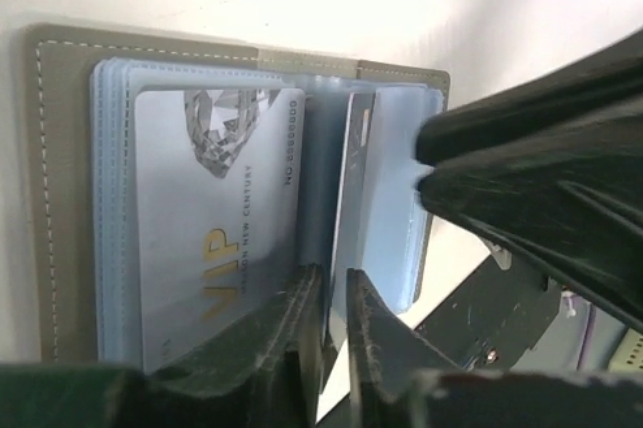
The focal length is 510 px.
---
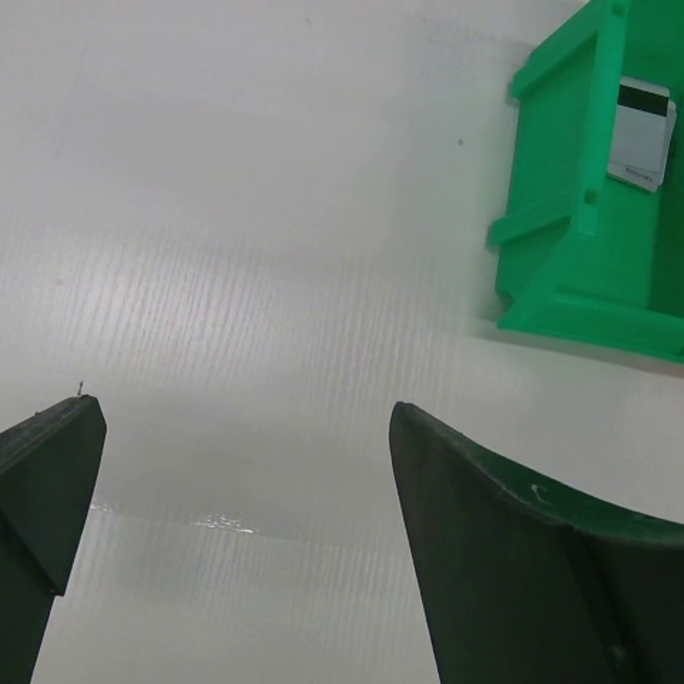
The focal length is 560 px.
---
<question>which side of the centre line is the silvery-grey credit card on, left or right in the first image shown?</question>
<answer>left</answer>
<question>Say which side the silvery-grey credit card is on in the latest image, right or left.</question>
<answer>right</answer>
